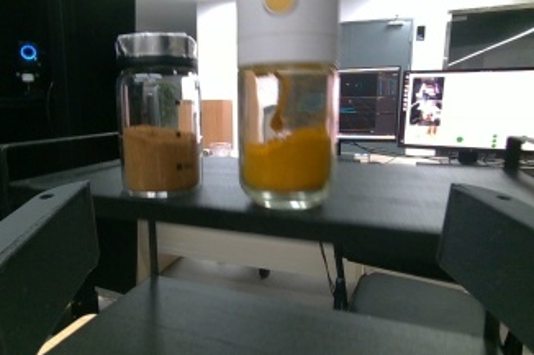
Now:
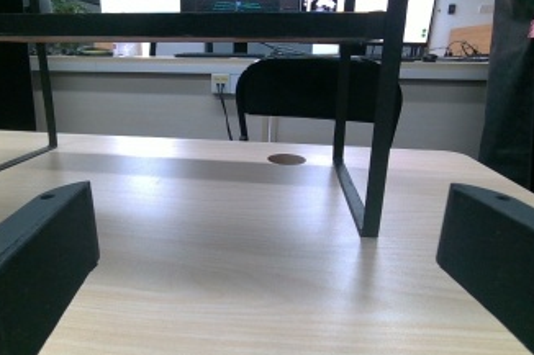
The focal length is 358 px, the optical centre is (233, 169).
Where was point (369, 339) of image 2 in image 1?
out of view
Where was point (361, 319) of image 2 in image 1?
out of view
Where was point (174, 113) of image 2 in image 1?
hidden
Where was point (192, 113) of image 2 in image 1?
hidden
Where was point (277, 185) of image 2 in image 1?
out of view
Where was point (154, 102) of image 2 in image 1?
hidden
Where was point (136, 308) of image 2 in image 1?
out of view
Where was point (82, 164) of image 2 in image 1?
out of view
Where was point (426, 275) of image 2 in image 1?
out of view
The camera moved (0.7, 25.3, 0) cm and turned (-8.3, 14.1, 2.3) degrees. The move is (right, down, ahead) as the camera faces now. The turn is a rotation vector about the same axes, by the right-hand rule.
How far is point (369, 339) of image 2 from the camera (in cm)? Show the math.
Match in image 1: out of view, so can't triangulate
Depth by eye: about 14.3 cm
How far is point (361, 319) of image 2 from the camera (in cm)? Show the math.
Match in image 1: out of view, so can't triangulate
Depth by eye: about 15.3 cm
